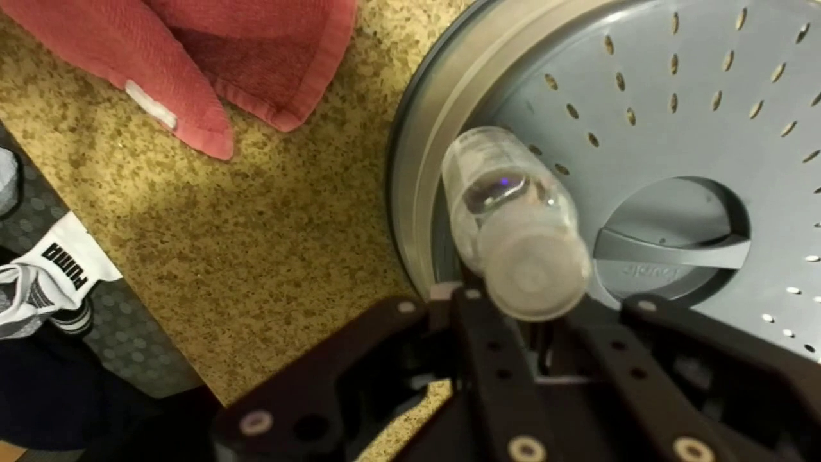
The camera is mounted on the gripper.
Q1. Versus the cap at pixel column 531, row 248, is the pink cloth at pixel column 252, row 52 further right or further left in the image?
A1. left

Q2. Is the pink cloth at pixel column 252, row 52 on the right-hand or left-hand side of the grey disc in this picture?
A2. left

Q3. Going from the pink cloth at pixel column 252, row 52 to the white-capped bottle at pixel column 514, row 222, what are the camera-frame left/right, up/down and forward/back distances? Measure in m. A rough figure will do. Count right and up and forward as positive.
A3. [+0.11, -0.09, -0.14]

